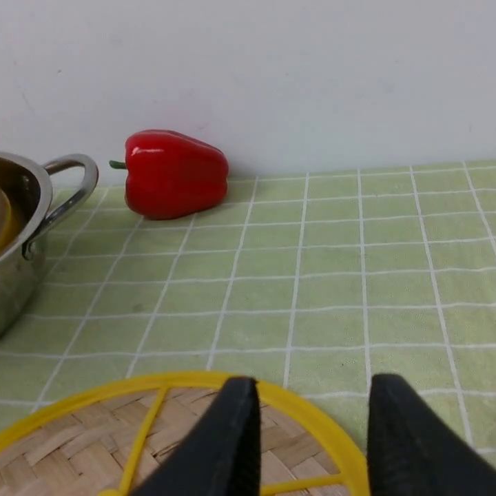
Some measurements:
Could you estimate how far the red bell pepper is from the camera? Answer in cm.
Somewhere near 48.7 cm.
What's the actual width across the red bell pepper? Answer in cm.
It's about 8.5 cm across.
